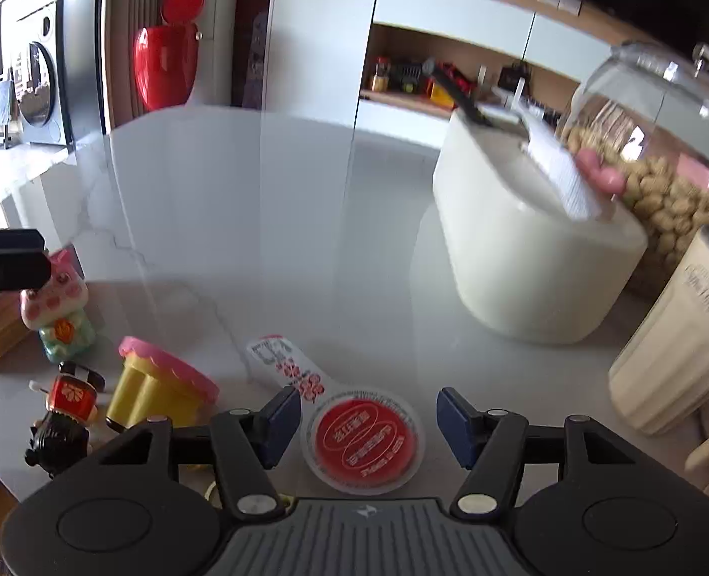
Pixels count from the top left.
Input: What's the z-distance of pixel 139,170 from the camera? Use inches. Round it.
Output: approximately 13 in
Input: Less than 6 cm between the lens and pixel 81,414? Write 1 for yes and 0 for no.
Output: 0
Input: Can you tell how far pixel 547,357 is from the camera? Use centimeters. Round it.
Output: approximately 21 cm
